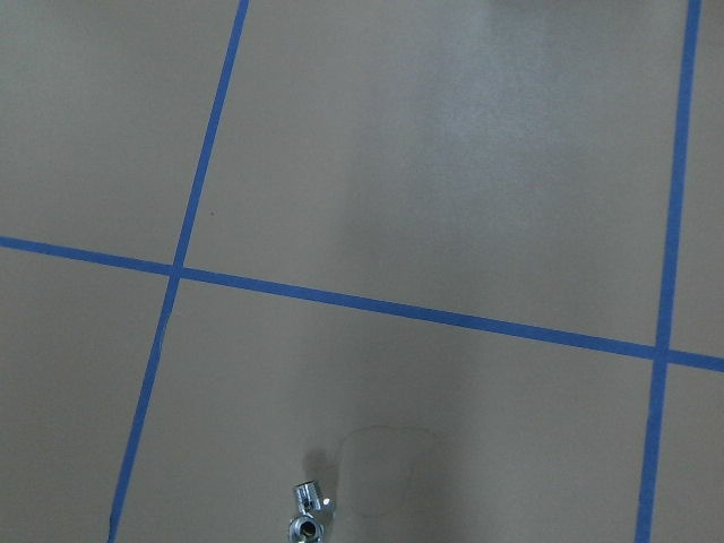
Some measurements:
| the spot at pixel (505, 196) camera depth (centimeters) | 42.8 |
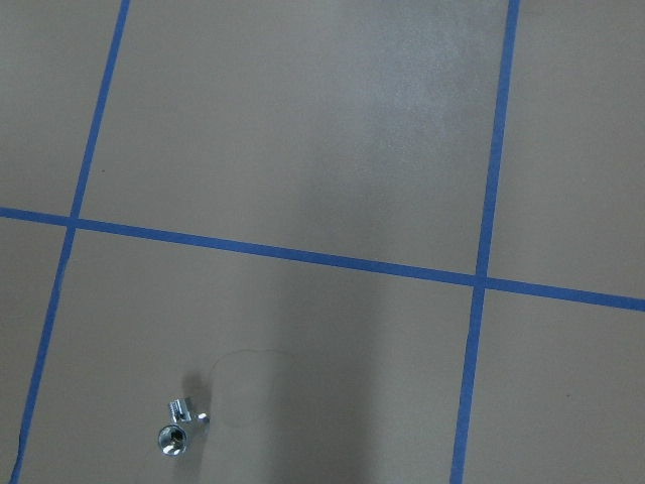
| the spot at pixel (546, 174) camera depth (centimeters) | 41.4 |
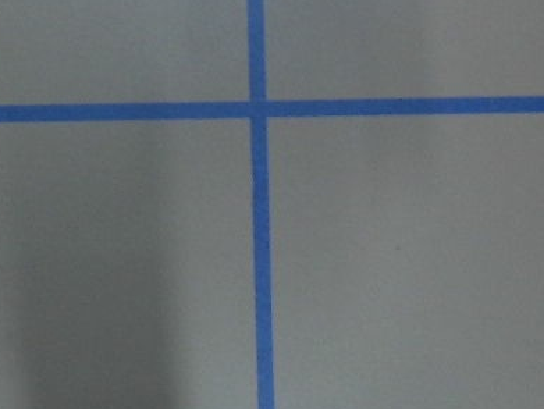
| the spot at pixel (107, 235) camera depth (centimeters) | 38.2 |
